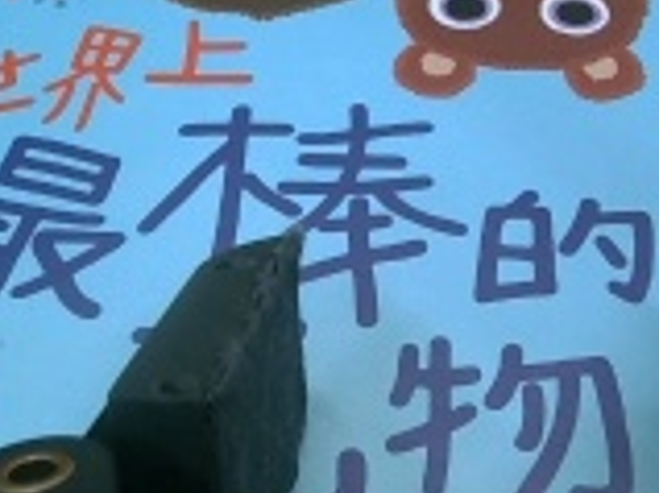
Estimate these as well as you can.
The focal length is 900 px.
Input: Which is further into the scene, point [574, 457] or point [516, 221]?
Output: point [516, 221]
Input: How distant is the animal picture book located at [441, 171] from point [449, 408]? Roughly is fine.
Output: about 4 cm
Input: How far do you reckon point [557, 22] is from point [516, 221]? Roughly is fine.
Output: about 4 cm
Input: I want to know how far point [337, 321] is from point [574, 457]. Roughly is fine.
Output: about 3 cm
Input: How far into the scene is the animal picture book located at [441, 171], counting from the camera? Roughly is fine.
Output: about 13 cm
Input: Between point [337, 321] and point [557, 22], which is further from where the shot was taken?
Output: point [557, 22]
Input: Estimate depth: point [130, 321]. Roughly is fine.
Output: about 12 cm
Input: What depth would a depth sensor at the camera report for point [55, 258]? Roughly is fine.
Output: about 13 cm
